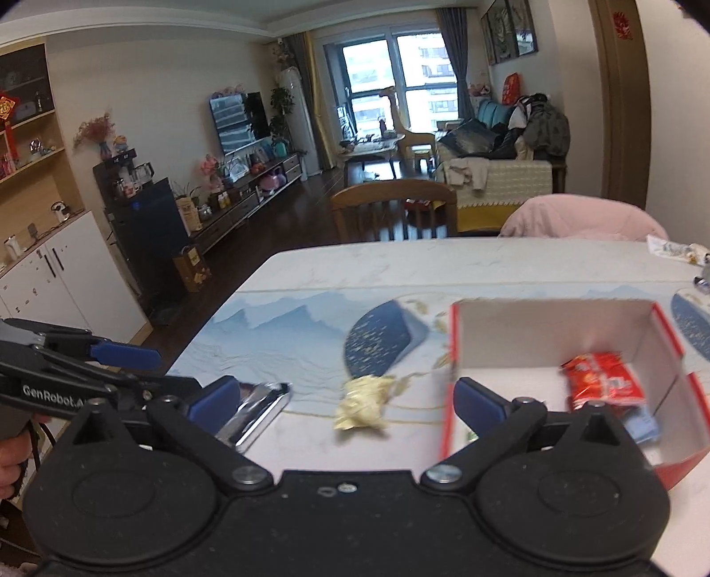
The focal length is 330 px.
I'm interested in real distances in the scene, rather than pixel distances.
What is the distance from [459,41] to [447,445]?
4.946 m

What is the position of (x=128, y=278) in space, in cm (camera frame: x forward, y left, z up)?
(203.5, 161.1, 17.5)

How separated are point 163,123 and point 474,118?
3896 mm

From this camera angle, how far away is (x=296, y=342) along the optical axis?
0.530 m

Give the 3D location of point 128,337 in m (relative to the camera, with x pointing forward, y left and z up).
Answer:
(1.863, 1.482, -0.236)

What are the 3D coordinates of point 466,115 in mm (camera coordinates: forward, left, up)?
(3978, -1672, 2667)

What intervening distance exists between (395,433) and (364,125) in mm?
4994

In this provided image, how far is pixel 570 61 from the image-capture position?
4.102 ft

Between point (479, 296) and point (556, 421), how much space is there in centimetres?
48.7

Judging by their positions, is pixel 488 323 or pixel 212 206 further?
pixel 212 206

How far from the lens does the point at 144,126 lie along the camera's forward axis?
2.175m

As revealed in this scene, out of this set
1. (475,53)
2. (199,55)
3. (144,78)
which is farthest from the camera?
(475,53)

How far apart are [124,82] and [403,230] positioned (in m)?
2.787

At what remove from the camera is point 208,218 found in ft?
9.038

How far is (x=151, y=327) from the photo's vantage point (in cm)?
205.8

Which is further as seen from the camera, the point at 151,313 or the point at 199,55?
the point at 199,55

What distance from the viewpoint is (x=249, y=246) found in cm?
293.0

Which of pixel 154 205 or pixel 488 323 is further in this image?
pixel 154 205

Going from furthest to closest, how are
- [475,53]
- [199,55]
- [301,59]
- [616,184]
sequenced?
1. [301,59]
2. [475,53]
3. [199,55]
4. [616,184]

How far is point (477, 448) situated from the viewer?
6.4 centimetres

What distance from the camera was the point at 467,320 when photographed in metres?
0.368

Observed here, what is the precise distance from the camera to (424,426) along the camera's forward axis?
0.358 m

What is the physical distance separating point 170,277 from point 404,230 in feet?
6.229
